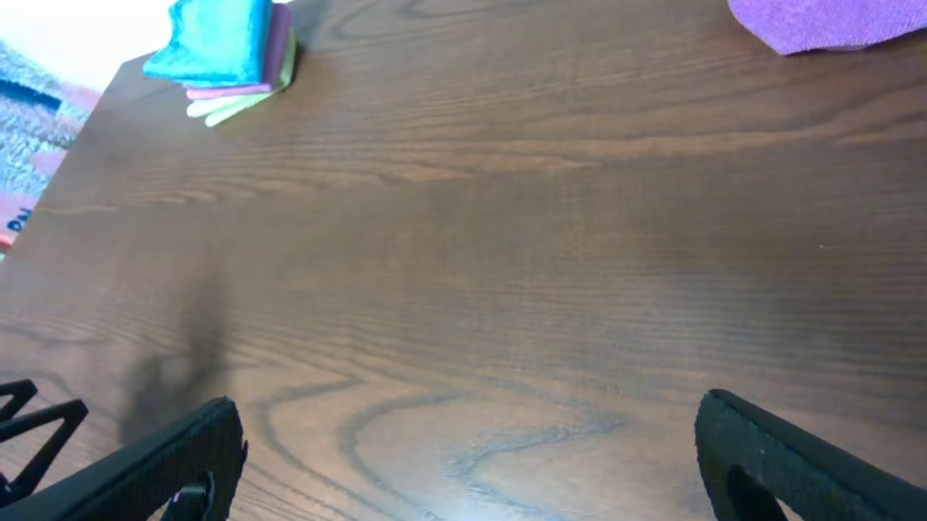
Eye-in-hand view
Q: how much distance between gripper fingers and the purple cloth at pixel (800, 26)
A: 35.1 centimetres
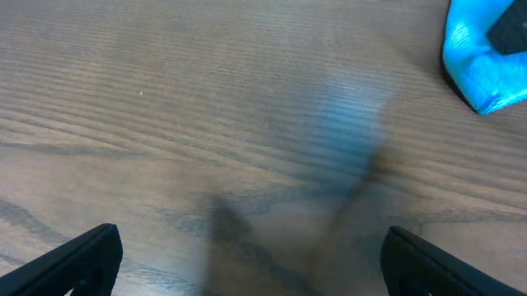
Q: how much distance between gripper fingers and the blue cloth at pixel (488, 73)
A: 20.4 centimetres
